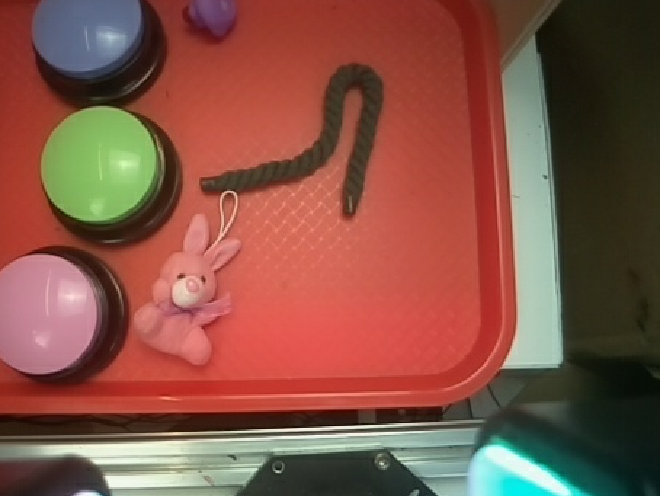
**Question:** open gripper how much for the green button seen at 102,162 (m)? Leave out the unit.
**Answer:** 0.070

